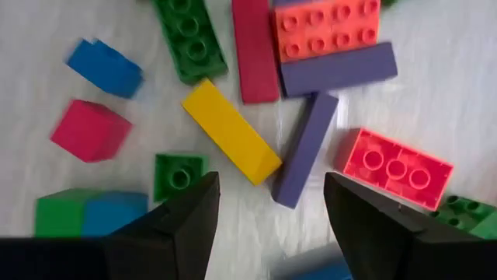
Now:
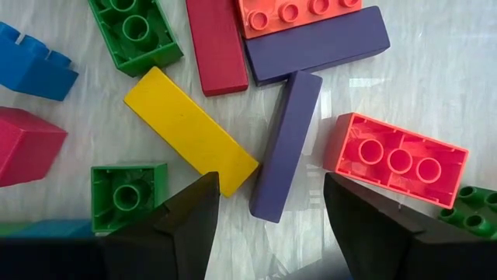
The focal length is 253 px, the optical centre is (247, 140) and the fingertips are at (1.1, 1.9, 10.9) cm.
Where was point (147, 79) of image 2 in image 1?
[200, 89]
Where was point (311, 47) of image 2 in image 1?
[332, 73]
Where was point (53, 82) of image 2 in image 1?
[129, 86]
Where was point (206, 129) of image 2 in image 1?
[244, 131]
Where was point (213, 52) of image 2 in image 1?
[253, 71]
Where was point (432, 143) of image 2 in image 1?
[424, 158]
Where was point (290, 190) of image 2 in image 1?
[305, 185]
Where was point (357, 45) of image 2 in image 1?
[370, 72]
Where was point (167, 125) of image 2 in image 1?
[212, 126]
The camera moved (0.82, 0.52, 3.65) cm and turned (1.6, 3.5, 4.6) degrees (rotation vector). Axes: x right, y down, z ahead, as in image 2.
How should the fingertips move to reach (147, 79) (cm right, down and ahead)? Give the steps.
In image 1: (200, 89)
Lens distortion: small
With the camera's turn undone = (200, 89) rotated by (-1.6, -3.5, -4.6) degrees = (180, 100)
Shift in x = 180 - 147 = 33 px
Pixels from centre = 180 - 247 = -67 px
Depth = (focal length × move right - pixels from centre × move ahead) / shift = (253 × 0.82 - (-67) × 3.65) / 33 = (207.46 - (-244.55)) / 33 = 452.01 / 33 = 13.7 cm
Right of the camera = (x - centre x) × depth / focal length = (147 - 247) × 13.7 / 253 = -5.4 cm
Down from the camera = (y - centre y) × depth / focal length = (79 - 140) × 13.7 / 253 = -3.3 cm
From the fingertips = (right, down, depth) - fingertips = (-5.4, -3.3, 13.7) - (1.1, 1.9, 10.9) = (-6.5, -5.2, 2.8) cm
Between the fingers? no
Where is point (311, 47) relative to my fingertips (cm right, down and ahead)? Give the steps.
In image 1: (332, 73)
Lens distortion: small
With the camera's turn undone = (332, 73) rotated by (-1.6, -3.5, -4.6) degrees = (309, 76)
Shift in y = 76 - 47 = 29 px
Pixels from centre = 76 - 140 = -64 px
Depth = (focal length × move down - pixels from centre × move ahead) / shift = (253 × 0.52 - (-64) × 3.65) / 29 = (131.56 - (-233.6)) / 29 = 365.16 / 29 = 12.6 cm
Right of the camera = (x - centre x) × depth / focal length = (311 - 247) × 12.6 / 253 = 3.2 cm
Down from the camera = (y - centre y) × depth / focal length = (47 - 140) × 12.6 / 253 = -4.6 cm
From the fingertips = (right, down, depth) - fingertips = (3.2, -4.6, 12.6) - (1.1, 1.9, 10.9) = (2.1, -6.5, 1.7) cm
Between the fingers? no
